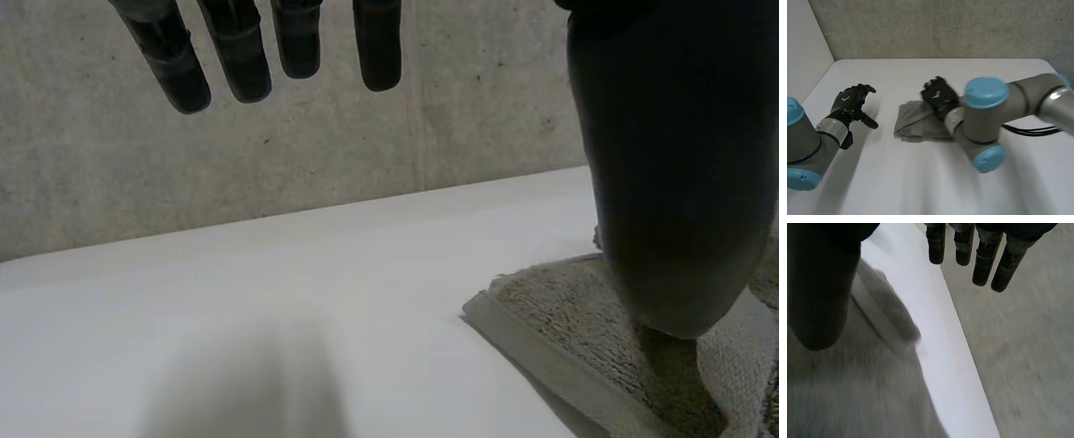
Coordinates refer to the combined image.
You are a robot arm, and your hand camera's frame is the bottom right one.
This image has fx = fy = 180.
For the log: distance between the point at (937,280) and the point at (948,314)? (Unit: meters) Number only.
0.151
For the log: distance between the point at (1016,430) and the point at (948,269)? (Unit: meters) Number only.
0.620
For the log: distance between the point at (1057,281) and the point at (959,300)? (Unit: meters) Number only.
0.315
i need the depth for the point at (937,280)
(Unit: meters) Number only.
0.663
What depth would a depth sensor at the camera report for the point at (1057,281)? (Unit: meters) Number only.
0.524
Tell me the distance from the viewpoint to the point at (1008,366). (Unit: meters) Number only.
0.556
